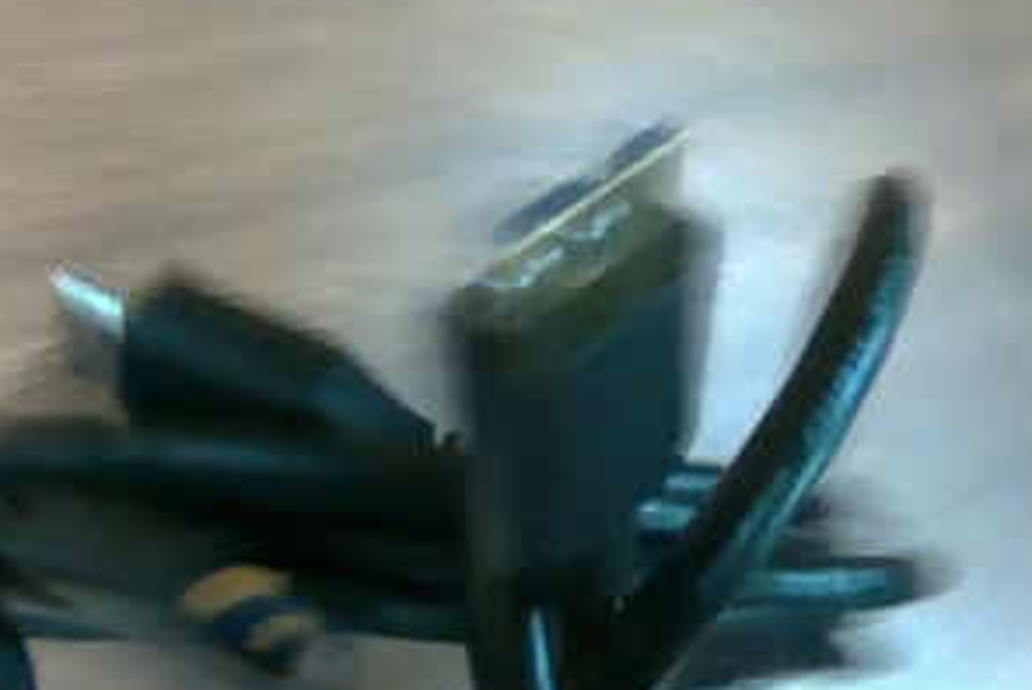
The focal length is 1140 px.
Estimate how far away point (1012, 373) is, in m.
0.356
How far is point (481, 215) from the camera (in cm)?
25.1
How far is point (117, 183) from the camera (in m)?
0.208
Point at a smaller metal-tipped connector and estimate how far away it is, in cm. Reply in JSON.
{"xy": [85, 302], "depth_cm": 20.4}
